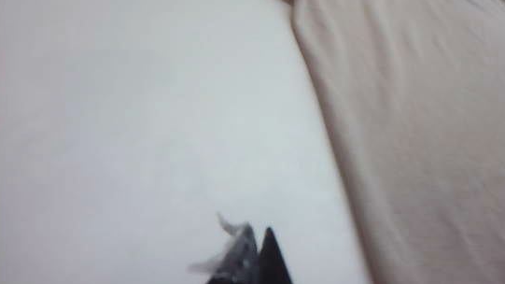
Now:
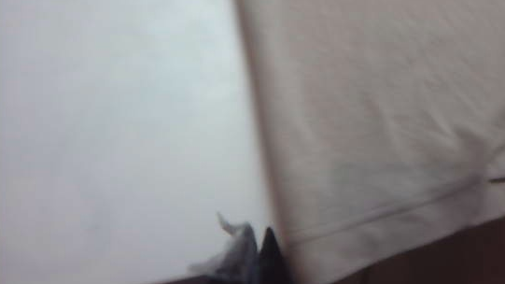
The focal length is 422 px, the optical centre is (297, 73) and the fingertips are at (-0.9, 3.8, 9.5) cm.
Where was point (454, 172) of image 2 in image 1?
out of view
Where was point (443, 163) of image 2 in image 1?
out of view
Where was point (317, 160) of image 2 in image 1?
[409, 258]
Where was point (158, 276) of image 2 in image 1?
out of view
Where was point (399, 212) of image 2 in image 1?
out of view
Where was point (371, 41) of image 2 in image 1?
[438, 171]
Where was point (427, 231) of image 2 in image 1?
out of view
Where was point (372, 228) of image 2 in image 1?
out of view
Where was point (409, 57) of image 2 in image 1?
[473, 188]
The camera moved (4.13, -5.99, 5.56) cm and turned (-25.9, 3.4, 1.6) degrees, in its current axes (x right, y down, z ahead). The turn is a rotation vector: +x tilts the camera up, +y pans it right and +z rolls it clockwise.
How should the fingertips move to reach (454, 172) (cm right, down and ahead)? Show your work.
Match in image 1: out of view, so can't triangulate
Depth ≈ 25.5 cm
Right of the camera = (x - centre x) × depth / focal length = (454 - 297) × 25.5 / 422 = 9.5 cm
Down from the camera = (y - centre y) × depth / focal length = (172 - 73) × 25.5 / 422 = 6.0 cm
From the fingertips = (right, down, depth) - fingertips = (9.5, 6.0, 25.5) - (-0.9, 3.8, 9.5) = (10.4, 2.2, 16.0) cm
Between the fingers? no
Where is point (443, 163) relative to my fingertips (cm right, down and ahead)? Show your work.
Match in image 1: out of view, so can't triangulate
Depth ≈ 25.5 cm
Right of the camera = (x - centre x) × depth / focal length = (443 - 297) × 25.5 / 422 = 8.8 cm
Down from the camera = (y - centre y) × depth / focal length = (163 - 73) × 25.5 / 422 = 5.4 cm
From the fingertips = (right, down, depth) - fingertips = (8.8, 5.4, 25.5) - (-0.9, 3.8, 9.5) = (9.7, 1.6, 16.0) cm
Between the fingers? no
